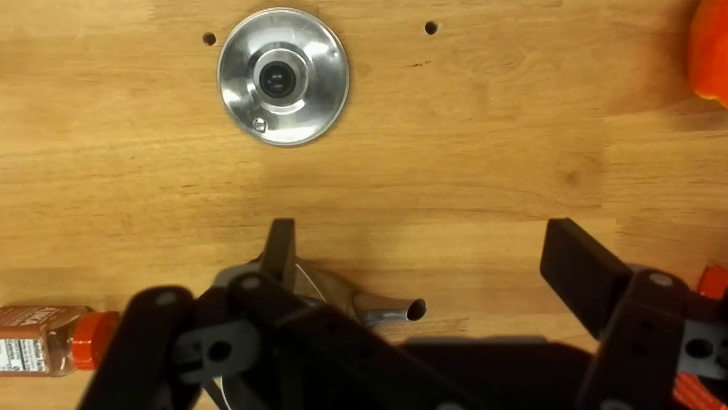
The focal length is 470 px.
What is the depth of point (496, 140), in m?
0.342
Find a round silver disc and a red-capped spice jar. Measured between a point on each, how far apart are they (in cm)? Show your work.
Round silver disc: at (283, 69), depth ~ 31.1 cm
Red-capped spice jar: at (26, 341), depth ~ 34.7 cm
Difference in the image plane ~ 27.5 cm
Depth difference = 34.7 - 31.1 = 3.6 cm
Total distance = sqrt(difference in the image plane**2 + depth difference**2) = sqrt(27.5**2 + 3.6**2) = 27.7 cm
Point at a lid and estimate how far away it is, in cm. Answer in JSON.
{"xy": [97, 325], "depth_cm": 35.8}
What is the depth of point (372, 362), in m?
0.081
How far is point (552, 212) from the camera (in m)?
0.351
